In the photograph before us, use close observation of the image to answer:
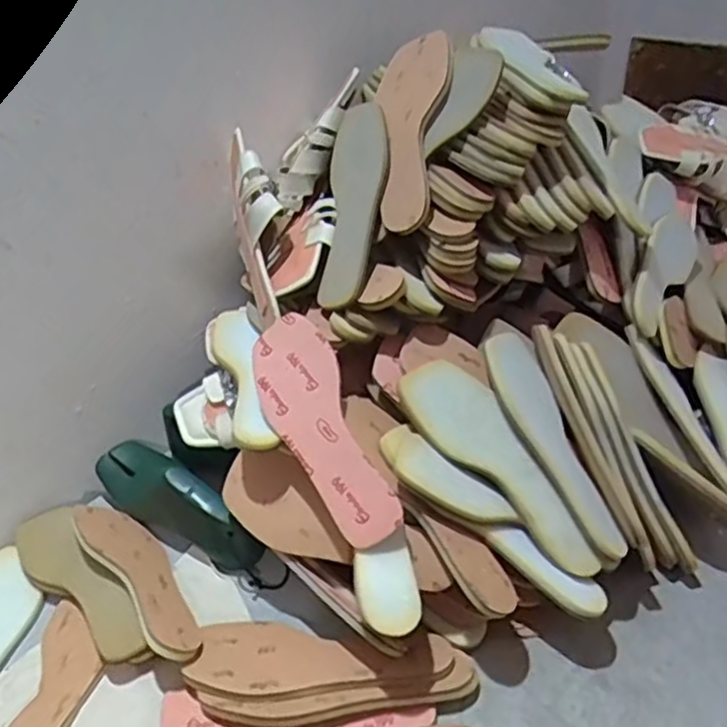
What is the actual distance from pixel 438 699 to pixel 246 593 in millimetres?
228

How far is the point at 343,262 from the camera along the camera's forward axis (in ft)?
2.22

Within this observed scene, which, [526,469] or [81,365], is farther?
[81,365]

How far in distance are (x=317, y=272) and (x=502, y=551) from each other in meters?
0.34

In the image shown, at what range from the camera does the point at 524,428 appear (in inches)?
25.67

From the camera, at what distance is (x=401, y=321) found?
673 mm

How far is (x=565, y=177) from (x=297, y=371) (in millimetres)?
346

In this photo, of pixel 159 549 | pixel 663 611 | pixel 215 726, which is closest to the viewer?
pixel 215 726

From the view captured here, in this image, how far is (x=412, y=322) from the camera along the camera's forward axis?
687 millimetres

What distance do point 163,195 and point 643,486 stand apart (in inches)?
22.92

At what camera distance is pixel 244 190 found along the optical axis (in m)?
0.71

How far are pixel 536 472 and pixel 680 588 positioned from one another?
0.19m

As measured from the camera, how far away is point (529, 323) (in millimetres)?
771

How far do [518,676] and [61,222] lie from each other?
61.1cm

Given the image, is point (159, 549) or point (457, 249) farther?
point (159, 549)

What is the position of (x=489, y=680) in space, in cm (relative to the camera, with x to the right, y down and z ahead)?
(11.3, 28.3, 60.7)

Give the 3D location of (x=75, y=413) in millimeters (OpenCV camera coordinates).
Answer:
(-326, 57, 772)

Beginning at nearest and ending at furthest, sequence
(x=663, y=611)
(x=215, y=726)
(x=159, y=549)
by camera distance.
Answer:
(x=215, y=726), (x=663, y=611), (x=159, y=549)

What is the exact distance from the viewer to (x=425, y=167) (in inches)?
27.00

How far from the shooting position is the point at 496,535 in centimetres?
61.4

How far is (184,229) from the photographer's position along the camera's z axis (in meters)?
0.79

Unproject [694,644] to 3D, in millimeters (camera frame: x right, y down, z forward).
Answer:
(299, 254, 615)

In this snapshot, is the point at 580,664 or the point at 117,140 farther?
the point at 117,140
